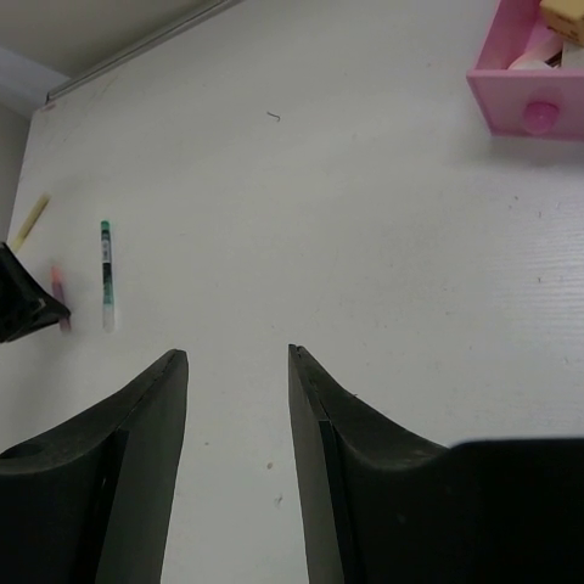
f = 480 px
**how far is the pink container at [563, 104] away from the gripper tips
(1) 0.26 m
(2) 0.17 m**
(1)

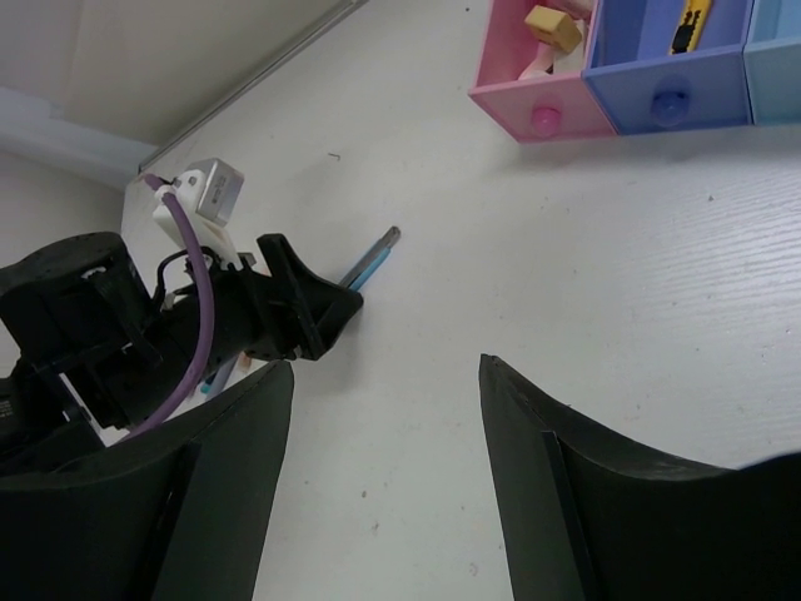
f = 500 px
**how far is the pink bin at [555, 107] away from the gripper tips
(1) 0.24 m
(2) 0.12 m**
(1)

